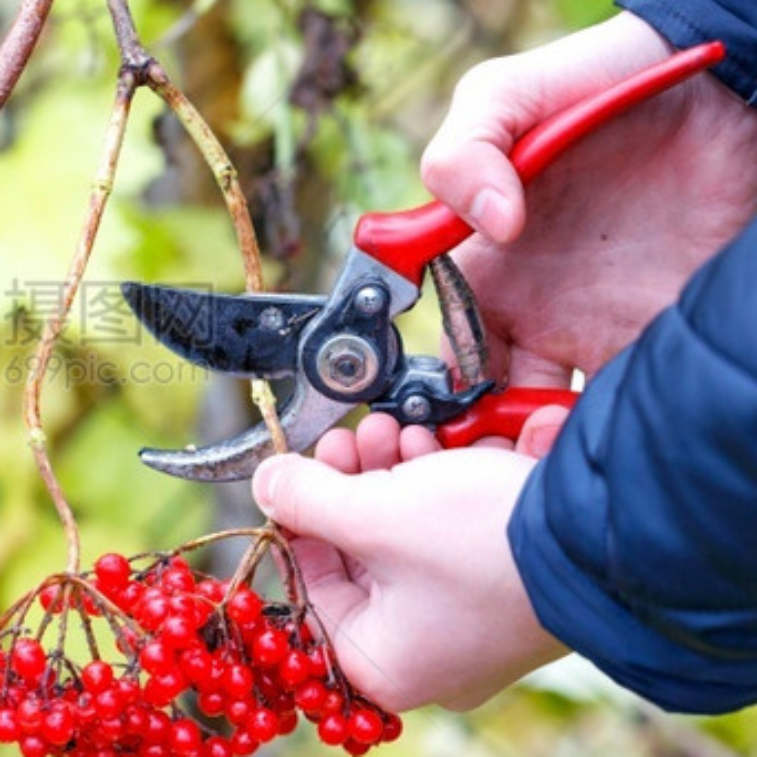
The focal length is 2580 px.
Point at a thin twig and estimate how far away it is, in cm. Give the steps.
Position in the image: (237, 215)
Opposite edges: (158, 65), (286, 450)
Size in the image = sqrt((286 - 158)^2 + (450 - 65)^2) = 406 px
True size: about 10.3 cm
Depth = focal length * true size / size in the image = 2580 * 10.3 / 406 = 65.5 cm
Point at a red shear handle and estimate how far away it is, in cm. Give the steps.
Position in the image: (527, 160)
Opposite edges: (368, 253), (713, 40)
Size in the image = sqrt((713 - 368)^2 + (253 - 40)^2) = 405 px
True size: about 11.0 cm
Depth = focal length * true size / size in the image = 2580 * 11.0 / 405 = 70.1 cm
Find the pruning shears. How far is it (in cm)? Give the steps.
Position in the image: (368, 313)
Opposite edges: (147, 463), (722, 56)
Size in the image = sqrt((722 - 147)^2 + (463 - 56)^2) = 704 px
True size: about 19.3 cm
Depth = focal length * true size / size in the image = 2580 * 19.3 / 704 = 70.7 cm
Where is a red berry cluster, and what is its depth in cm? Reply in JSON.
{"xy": [158, 682], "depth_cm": 65.3}
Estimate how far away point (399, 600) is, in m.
0.672
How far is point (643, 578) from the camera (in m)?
0.622
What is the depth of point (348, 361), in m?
0.707
